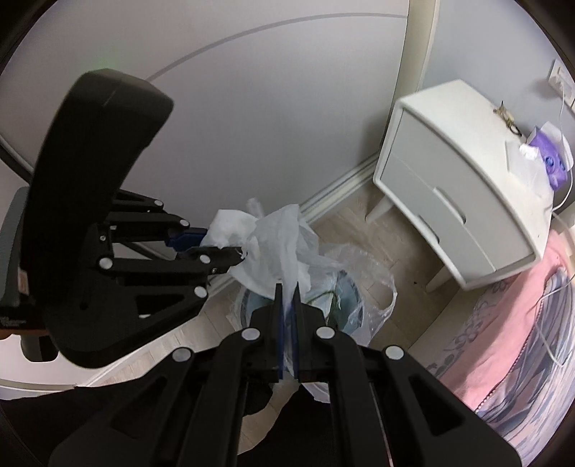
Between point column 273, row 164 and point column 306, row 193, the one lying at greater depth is point column 306, row 193.
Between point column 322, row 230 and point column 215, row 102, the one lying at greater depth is point column 322, row 230.
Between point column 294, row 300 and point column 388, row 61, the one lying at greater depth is point column 388, row 61.
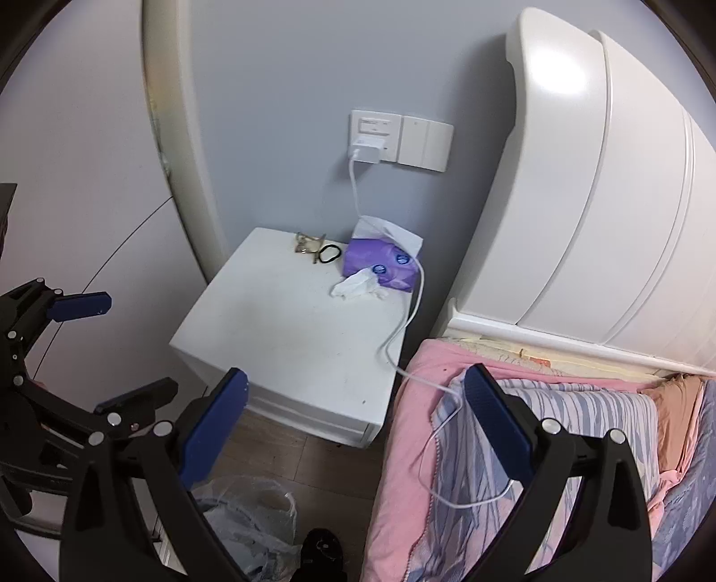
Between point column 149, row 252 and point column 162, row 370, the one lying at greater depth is point column 162, row 370.
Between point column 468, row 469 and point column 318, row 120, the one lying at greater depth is point column 318, row 120.
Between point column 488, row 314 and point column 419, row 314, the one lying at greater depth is point column 419, row 314.
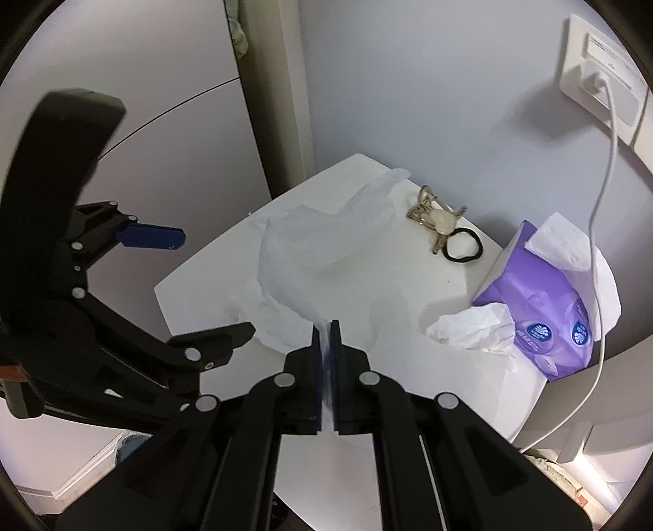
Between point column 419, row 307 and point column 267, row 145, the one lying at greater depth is point column 267, row 145.
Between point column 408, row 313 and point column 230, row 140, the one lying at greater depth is point column 230, row 140.
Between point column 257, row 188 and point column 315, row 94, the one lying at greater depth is point column 257, row 188.
